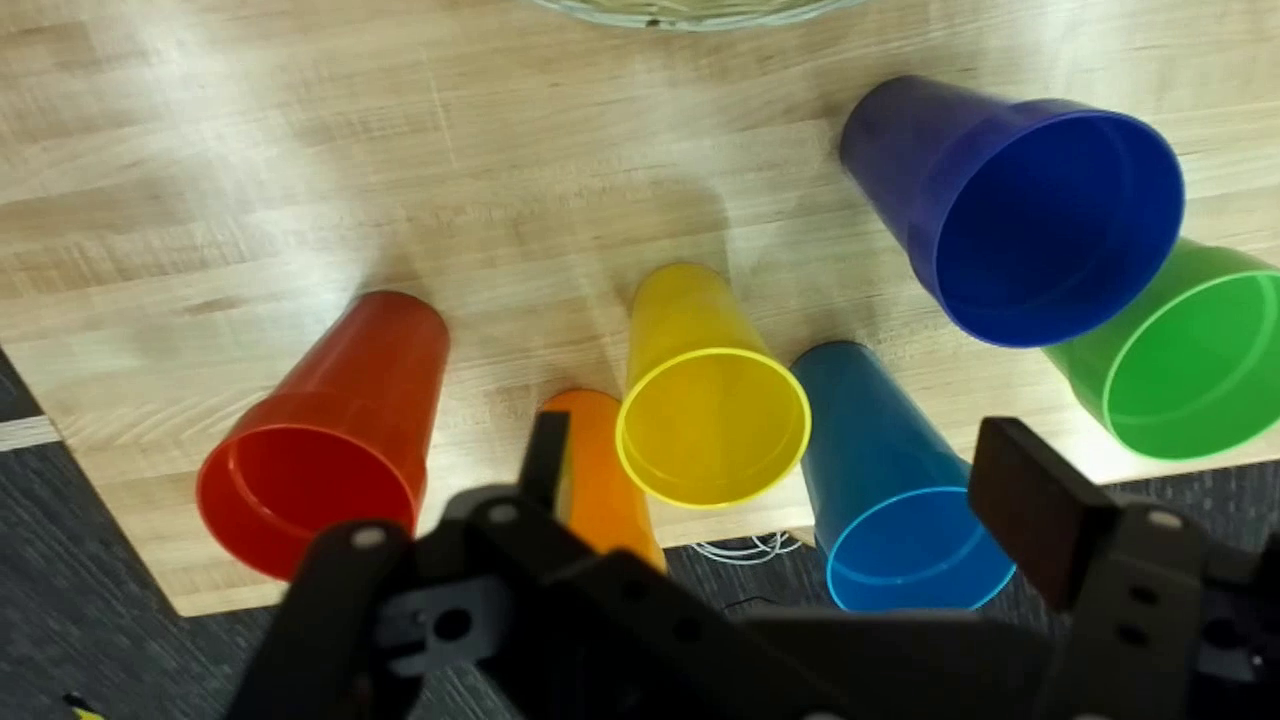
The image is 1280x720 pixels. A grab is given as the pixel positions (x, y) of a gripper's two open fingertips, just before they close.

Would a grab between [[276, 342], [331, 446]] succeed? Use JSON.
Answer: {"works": true}

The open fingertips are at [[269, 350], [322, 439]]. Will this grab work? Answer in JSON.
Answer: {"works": true}

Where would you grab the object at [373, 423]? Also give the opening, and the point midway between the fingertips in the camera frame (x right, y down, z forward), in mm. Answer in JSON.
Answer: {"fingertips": [[270, 382], [351, 536]], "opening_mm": 90, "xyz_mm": [-148, 48, 333]}

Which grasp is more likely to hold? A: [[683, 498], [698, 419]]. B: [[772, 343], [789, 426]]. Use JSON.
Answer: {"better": "A", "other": "too_narrow"}

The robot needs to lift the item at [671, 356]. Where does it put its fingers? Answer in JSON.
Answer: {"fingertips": [[609, 353], [805, 350]]}

